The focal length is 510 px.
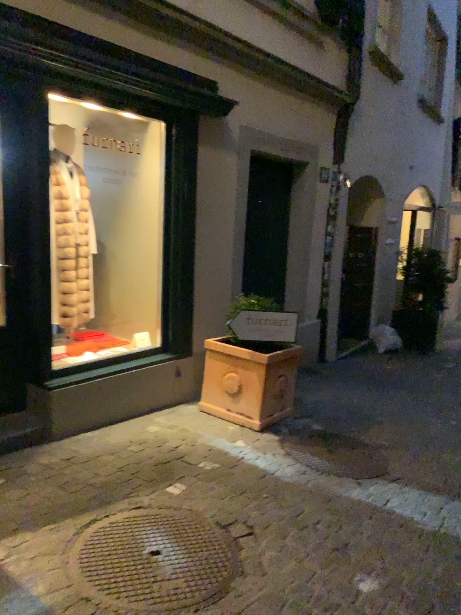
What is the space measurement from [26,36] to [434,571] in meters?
3.23

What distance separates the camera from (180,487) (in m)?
2.70

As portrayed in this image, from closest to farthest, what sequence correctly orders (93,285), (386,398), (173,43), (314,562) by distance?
(314,562), (173,43), (93,285), (386,398)

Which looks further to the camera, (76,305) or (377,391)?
(377,391)

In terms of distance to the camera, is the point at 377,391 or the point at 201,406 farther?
the point at 377,391

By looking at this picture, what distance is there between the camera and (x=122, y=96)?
10.6 ft

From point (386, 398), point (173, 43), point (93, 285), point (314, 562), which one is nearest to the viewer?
point (314, 562)

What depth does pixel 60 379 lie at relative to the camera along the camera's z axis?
10.7ft

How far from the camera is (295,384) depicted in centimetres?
496

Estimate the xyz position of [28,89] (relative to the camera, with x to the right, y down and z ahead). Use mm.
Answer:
(-1135, -1198, 2885)

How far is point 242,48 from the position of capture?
4.10 m

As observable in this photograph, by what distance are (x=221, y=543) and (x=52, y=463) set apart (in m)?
1.13

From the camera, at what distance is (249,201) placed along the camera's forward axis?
4.76 metres

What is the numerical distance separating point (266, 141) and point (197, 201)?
41.9 inches

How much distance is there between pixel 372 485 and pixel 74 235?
2.63 m

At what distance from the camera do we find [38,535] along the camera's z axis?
2.17 m

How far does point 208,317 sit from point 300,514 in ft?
7.04

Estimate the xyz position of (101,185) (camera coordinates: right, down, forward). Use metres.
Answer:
(-1.03, -0.93, 4.09)

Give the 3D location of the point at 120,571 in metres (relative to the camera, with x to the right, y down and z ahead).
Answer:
(-0.43, 1.06, 2.00)

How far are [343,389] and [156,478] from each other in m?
2.62

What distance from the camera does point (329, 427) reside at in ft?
12.6

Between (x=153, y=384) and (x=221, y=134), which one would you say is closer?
(x=153, y=384)

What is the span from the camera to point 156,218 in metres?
3.93
